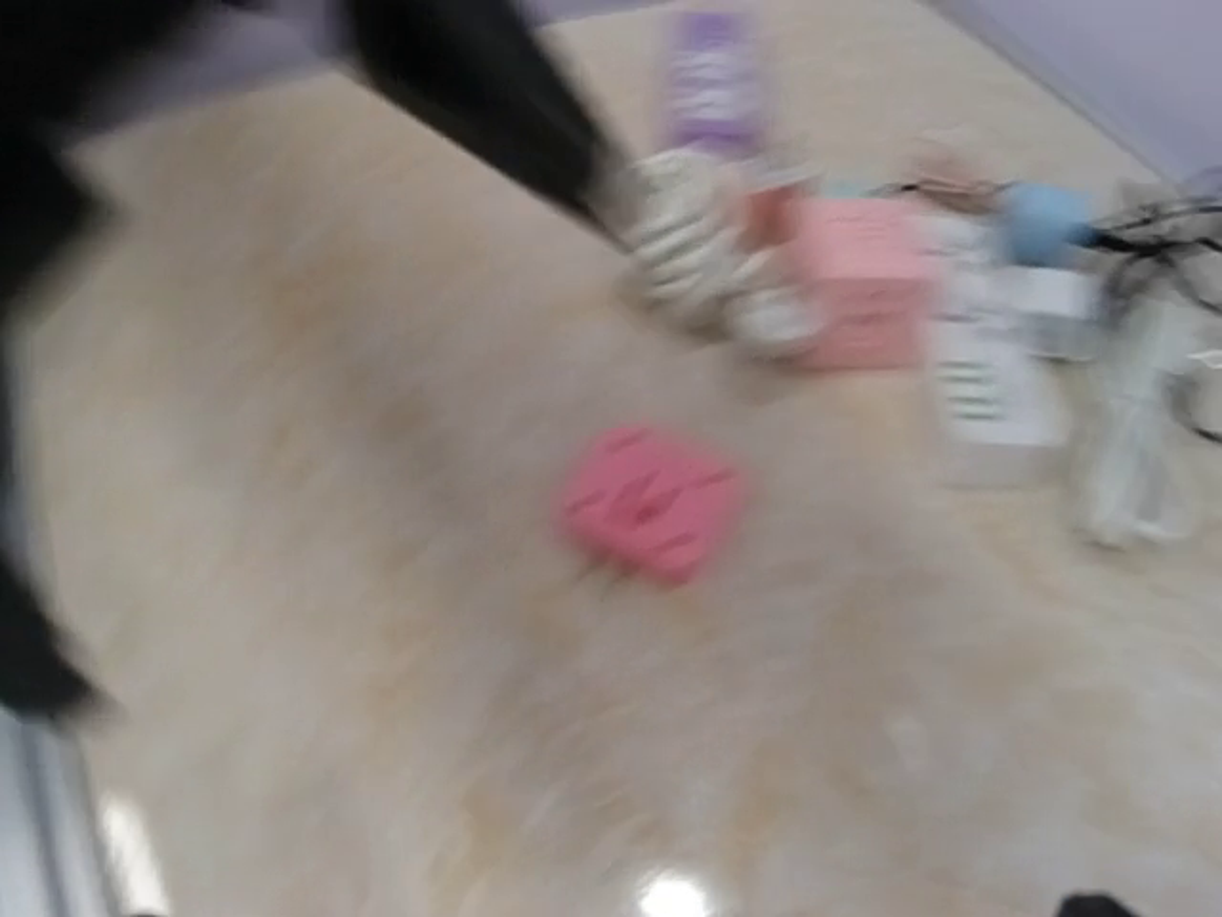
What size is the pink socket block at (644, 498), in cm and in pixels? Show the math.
Actual size: about 6.6 cm
Edges: (577, 471), (726, 532)
Apparent size = sqrt((726 - 577)^2 + (532 - 471)^2) = 161 px
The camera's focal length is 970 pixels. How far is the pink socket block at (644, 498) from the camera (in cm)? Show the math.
Distance from the camera = focal length * actual size / apparent size = 970 * 6.6 / 161 = 39.8 cm
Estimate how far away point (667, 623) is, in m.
0.371
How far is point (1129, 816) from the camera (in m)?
0.327
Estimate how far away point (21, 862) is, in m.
0.295
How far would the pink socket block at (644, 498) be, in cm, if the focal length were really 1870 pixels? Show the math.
Distance from the camera = focal length * actual size / apparent size = 1870 * 6.6 / 161 = 76.7 cm
